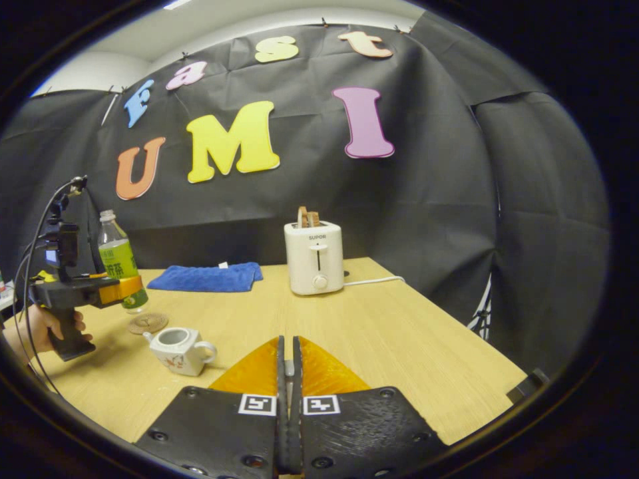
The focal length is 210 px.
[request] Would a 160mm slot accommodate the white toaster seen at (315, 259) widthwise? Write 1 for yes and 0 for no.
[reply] 1
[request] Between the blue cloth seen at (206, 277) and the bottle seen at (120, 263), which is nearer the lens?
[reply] The bottle
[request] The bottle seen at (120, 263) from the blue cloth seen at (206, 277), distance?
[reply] 350mm
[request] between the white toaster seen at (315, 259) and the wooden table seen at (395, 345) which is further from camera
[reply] The white toaster
